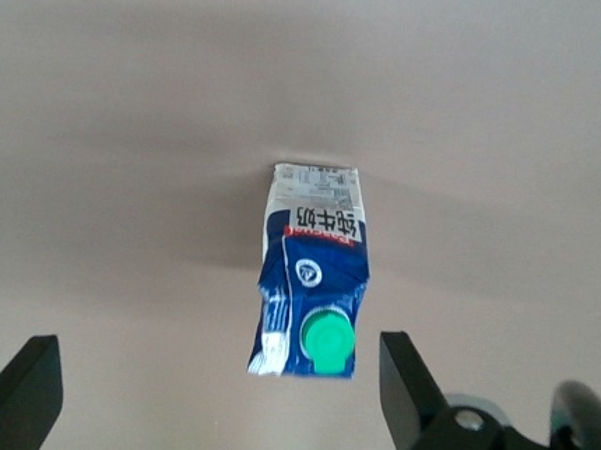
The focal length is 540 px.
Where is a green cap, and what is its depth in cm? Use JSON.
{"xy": [329, 334], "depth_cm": 31.6}
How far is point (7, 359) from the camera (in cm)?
60.4
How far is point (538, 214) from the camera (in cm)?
48.7
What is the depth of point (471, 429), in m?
0.10
